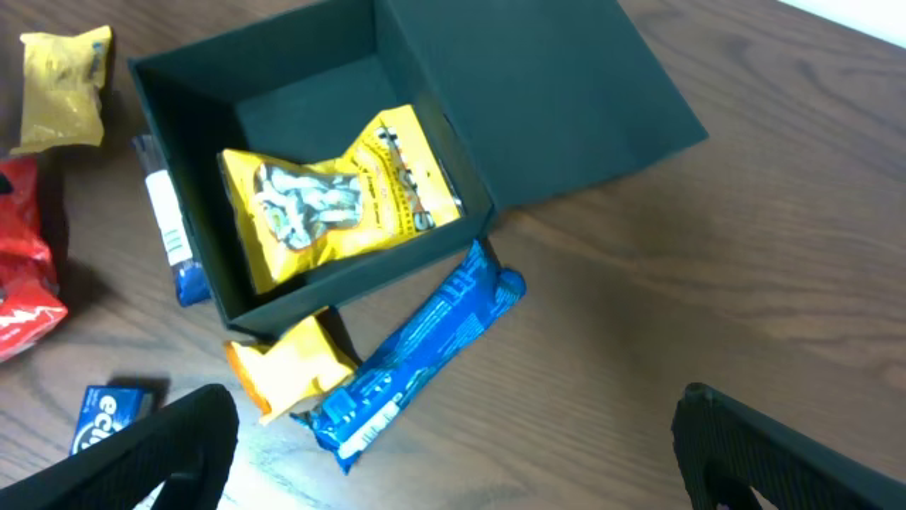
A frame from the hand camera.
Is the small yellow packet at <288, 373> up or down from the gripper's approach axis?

Down.

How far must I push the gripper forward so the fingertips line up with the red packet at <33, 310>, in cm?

18 cm.

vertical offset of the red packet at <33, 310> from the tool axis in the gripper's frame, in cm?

Down: 8 cm.

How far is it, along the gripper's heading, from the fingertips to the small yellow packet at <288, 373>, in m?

0.17 m.

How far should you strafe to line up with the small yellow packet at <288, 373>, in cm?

Left: 11 cm.

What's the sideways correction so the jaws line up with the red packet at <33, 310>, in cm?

Left: 27 cm.

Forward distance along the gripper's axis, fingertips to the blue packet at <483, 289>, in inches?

8 in.

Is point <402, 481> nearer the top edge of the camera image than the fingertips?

No.

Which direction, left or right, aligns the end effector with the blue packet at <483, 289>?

Right.

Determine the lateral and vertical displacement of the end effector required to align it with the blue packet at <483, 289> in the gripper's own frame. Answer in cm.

Right: 2 cm, then down: 8 cm.

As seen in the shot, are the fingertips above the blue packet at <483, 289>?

No.

